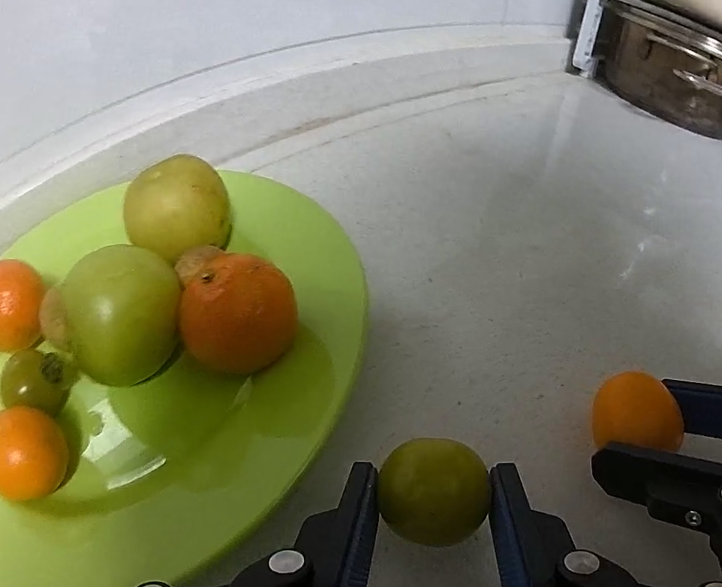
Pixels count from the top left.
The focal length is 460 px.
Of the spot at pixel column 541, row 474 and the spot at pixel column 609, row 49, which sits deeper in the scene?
The spot at pixel column 609, row 49
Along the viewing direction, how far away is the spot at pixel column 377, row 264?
Around 21.2 centimeters
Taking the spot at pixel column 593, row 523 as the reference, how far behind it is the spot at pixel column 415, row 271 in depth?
Around 8.8 centimeters
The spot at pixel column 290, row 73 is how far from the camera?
Around 29.4 centimeters
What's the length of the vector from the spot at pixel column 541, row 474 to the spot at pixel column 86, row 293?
Around 16.3 centimeters
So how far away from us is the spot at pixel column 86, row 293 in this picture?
Around 13.4 centimeters
